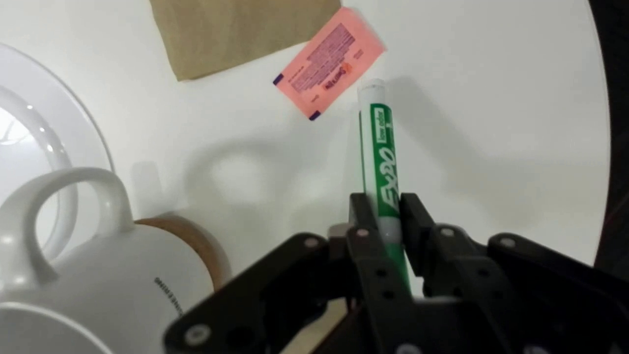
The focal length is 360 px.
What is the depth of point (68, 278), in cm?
15.2
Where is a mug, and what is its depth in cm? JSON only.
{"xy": [92, 303], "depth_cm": 14.5}
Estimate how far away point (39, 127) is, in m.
0.231
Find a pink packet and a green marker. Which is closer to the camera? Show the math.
Pink packet: pixel (344, 49), depth ~ 21.2 cm
Green marker: pixel (381, 190), depth ~ 16.1 cm
Comparison: 16.1 < 21.2
Closer: green marker
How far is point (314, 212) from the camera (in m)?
0.237
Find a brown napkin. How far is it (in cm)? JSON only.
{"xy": [219, 32], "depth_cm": 21.3}
